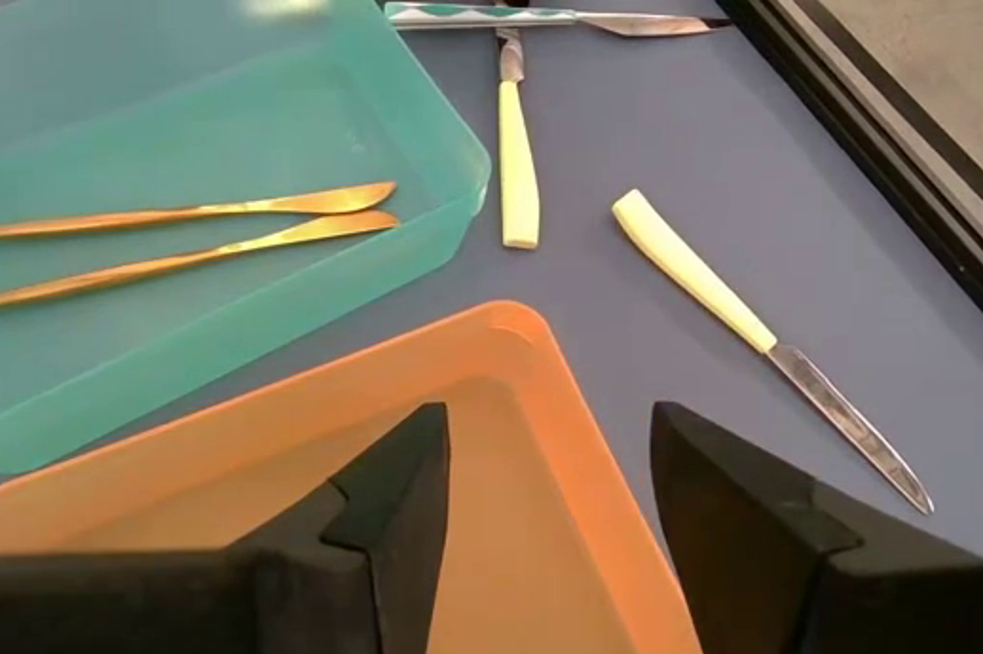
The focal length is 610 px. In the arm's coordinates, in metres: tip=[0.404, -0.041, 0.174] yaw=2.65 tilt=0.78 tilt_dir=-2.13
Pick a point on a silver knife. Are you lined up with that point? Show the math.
Silver knife: pixel (646, 226)
Spot straight below the gripper: (489, 546)
Error right in the image ≈ 0.082 m
Error up in the image ≈ 0.162 m
Image right, in the arm's axes = (cos(yaw), sin(yaw)) = (cos(2.65), sin(2.65)) = (-0.882, 0.472)
Image up, in the arm's axes = (-sin(yaw), cos(yaw)) = (-0.472, -0.882)
Move = error right × image right + error up × image up = 0.082 × (-0.882, 0.472) + 0.162 × (-0.472, -0.882) = (-0.149, -0.104) m
Target = tip + move = (0.404, -0.041) + (-0.149, -0.104) = (0.255, -0.145) m
Length of the move = √((-0.149)² + (-0.104)²) = 0.182 m
Lined up (within 0.02 m)? 0.182 ≥ 0.02, so no
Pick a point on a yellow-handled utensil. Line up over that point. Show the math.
Yellow-handled utensil: pixel (333, 226)
Spot straight below the gripper: (489, 546)
Error right in the image ≈ -0.082 m
Error up in the image ≈ 0.156 m
Image right, in the arm's axes = (cos(yaw), sin(yaw)) = (cos(2.65), sin(2.65)) = (-0.882, 0.472)
Image up, in the arm's axes = (-sin(yaw), cos(yaw)) = (-0.472, -0.882)
Move = error right × image right + error up × image up = -0.082 × (-0.882, 0.472) + 0.156 × (-0.472, -0.882) = (-0.001, -0.176) m
Target = tip + move = (0.404, -0.041) + (-0.001, -0.176) = (0.403, -0.217) m
Length of the move = √((-0.001)² + (-0.176)²) = 0.176 m
Lined up already (within 0.02 m)? 0.176 ≥ 0.02, so no
